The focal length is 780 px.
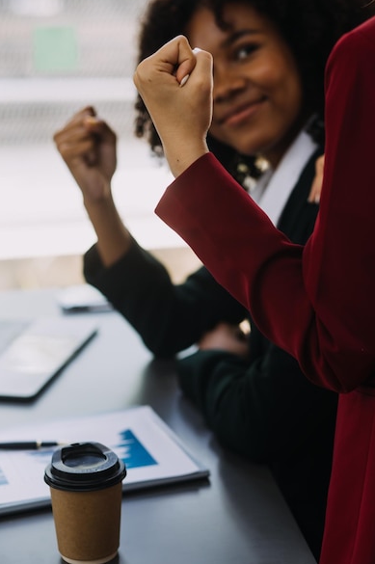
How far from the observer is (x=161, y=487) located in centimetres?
90

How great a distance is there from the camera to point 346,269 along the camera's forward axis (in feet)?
1.93

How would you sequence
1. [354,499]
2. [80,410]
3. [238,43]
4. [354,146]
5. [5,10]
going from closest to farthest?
1. [354,146]
2. [354,499]
3. [80,410]
4. [238,43]
5. [5,10]

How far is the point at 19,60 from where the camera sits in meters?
2.52

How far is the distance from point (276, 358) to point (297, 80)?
1.99ft

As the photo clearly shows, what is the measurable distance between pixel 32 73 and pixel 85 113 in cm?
118

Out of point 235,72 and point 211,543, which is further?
point 235,72

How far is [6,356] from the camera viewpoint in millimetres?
1382

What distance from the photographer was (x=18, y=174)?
268 centimetres

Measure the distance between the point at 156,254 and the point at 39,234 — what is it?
1.39 feet

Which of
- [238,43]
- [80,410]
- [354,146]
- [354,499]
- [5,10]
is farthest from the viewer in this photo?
[5,10]

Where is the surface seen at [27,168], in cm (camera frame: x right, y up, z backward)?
(-55, 39, -267)

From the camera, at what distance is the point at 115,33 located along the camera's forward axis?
8.40ft

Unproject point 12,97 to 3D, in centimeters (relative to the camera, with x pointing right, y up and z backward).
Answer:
(-57, 60, -255)

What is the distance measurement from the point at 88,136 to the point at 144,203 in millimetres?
1322

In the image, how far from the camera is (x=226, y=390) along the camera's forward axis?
3.54ft

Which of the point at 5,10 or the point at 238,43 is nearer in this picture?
the point at 238,43

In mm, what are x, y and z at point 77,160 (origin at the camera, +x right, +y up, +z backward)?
(-202, 223, -1436)

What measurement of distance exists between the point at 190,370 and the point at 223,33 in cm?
61

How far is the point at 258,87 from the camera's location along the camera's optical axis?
139 centimetres

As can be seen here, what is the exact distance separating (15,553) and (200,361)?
0.48 metres

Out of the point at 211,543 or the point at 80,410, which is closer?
the point at 211,543

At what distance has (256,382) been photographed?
1.03 meters
